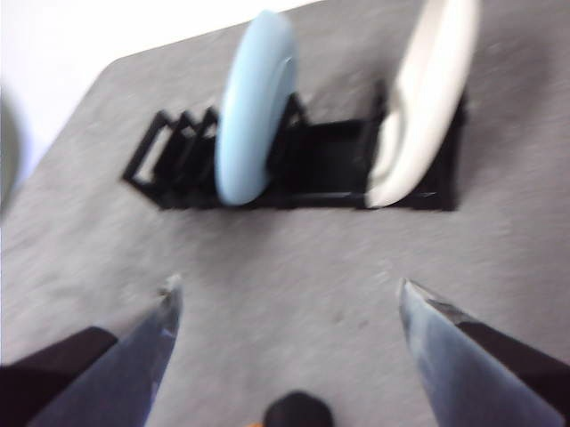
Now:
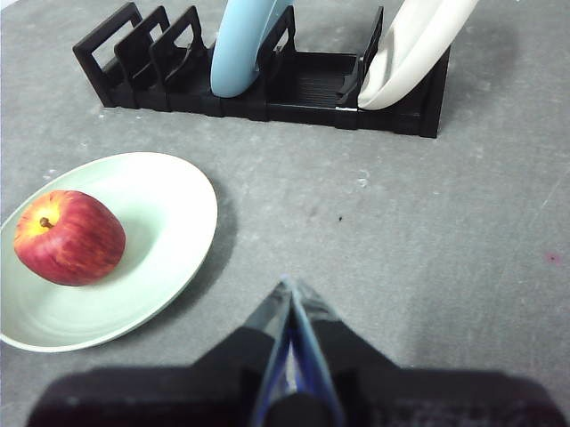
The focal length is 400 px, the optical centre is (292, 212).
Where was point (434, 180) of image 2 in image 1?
[455, 268]
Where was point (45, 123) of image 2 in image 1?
[119, 234]
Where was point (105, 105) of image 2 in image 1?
[162, 207]
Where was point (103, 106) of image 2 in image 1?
[160, 208]
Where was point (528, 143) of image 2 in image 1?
[562, 208]
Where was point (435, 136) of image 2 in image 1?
[456, 209]
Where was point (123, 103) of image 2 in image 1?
[174, 205]
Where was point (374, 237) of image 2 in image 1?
[397, 346]
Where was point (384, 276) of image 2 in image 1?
[408, 393]
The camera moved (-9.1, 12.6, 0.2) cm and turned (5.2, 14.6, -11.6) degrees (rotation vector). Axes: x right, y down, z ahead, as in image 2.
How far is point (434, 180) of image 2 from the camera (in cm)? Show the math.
In image 1: (455, 268)
Lens distortion: small
With the camera's turn undone = (455, 268) rotated by (-5.2, -14.6, 11.6) degrees = (331, 321)
Disparity in y = 321 - 180 = 141 px
Pixels from centre = 321 - 212 = 109 px
Depth = (focal length · move down - pixels from centre · move ahead) / disparity = (400 · 12.6 - 109 · 0.2) / 141 = (5040 - 21.8) / 141 = 5018.2 / 141 = 35.6 cm
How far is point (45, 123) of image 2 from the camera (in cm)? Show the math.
In image 1: (119, 234)
Lens distortion: small
With the camera's turn undone = (119, 234) rotated by (-5.2, -14.6, 11.6) degrees = (-26, 224)
Disparity in y = 224 - 123 = 101 px
Pixels from centre = 224 - 212 = 12 px
Depth = (focal length · move down - pixels from centre · move ahead) / disparity = (400 · 12.6 - 12 · 0.2) / 101 = (5040 - 2.4) / 101 = 5037.6 / 101 = 49.9 cm
